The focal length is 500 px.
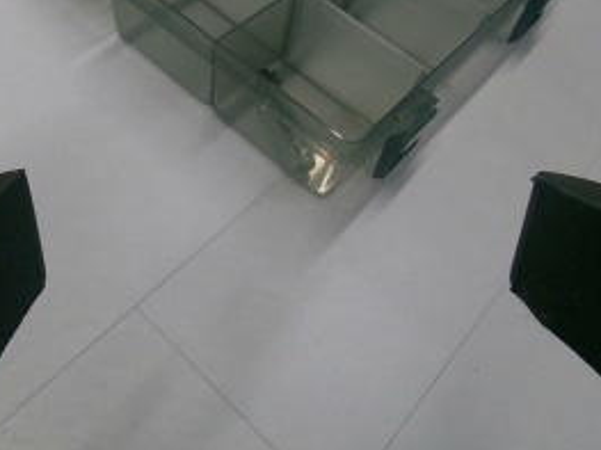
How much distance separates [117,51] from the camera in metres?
0.22

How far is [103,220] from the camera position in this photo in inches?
7.14

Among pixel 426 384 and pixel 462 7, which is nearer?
pixel 426 384

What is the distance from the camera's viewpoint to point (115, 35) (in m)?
0.23

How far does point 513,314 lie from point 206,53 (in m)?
0.15

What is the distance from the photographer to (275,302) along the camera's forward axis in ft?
0.59

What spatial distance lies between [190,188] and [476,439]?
0.448 ft

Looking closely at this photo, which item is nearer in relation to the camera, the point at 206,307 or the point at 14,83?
the point at 206,307

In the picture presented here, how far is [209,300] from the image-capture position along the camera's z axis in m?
0.17

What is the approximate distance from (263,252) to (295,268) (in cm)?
1.3

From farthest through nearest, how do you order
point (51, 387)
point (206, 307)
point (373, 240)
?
point (373, 240) → point (206, 307) → point (51, 387)

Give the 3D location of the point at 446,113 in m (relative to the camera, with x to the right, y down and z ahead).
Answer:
(0.067, -0.052, 0.239)

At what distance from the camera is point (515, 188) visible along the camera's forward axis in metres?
0.23

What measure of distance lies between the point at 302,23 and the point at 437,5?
60 millimetres

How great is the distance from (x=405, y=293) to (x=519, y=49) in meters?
0.16

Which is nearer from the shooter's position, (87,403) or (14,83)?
(87,403)

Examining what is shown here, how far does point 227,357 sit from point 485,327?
3.82 inches

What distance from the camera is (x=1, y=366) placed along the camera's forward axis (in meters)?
0.15

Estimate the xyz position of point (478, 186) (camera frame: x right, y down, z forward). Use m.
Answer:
(0.076, -0.017, 0.223)

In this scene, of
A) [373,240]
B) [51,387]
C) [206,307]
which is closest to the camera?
[51,387]

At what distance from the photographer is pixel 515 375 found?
186mm

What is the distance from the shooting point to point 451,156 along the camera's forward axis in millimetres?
227

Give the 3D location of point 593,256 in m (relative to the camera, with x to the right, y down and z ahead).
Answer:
(0.044, 0.005, 0.081)
